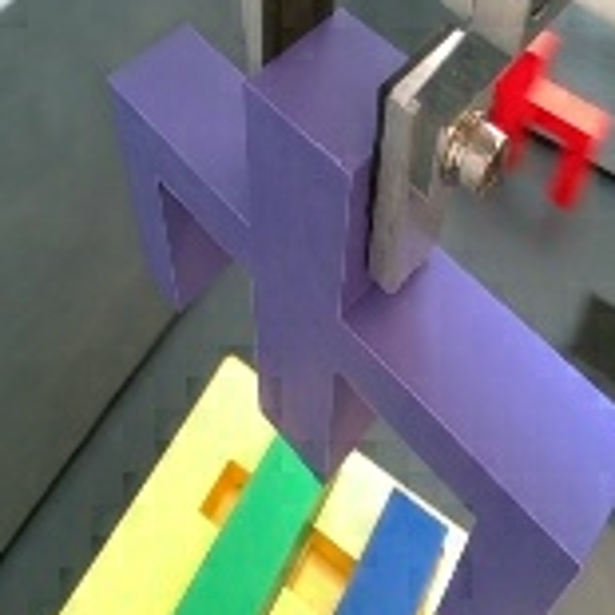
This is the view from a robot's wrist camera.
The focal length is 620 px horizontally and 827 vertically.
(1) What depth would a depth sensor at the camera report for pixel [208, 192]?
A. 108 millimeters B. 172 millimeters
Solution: B
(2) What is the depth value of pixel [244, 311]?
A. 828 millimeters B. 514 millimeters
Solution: B
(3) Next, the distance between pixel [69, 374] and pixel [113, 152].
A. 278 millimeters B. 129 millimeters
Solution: B
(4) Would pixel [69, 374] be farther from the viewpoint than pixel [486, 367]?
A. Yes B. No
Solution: A
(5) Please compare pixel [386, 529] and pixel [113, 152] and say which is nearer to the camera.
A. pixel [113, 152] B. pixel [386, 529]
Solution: B
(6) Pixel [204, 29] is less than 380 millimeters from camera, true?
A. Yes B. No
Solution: B
